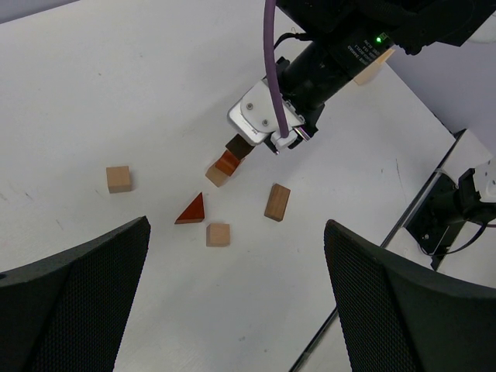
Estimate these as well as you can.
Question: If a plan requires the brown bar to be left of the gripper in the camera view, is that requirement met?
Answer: No

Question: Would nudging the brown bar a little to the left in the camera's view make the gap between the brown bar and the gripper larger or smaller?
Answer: Smaller

